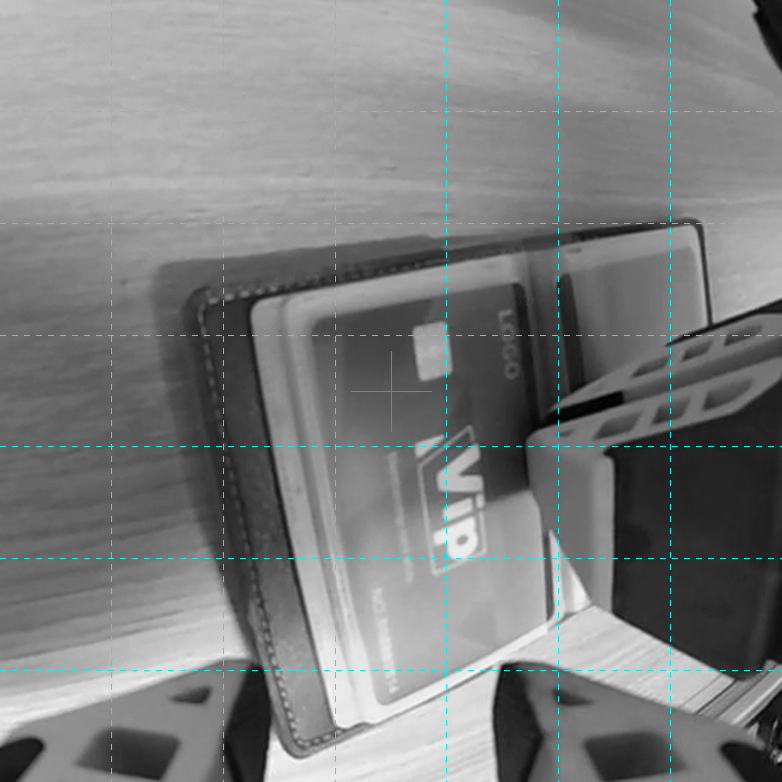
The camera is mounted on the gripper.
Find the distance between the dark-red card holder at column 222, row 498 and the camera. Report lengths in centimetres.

12.0 cm from the camera.

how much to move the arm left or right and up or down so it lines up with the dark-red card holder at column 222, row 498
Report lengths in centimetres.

Move the gripper 2.9 cm to the left and 0.7 cm up.

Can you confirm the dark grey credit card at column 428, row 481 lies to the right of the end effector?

yes

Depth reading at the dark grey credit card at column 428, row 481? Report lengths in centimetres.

About 13.9 cm from the camera.

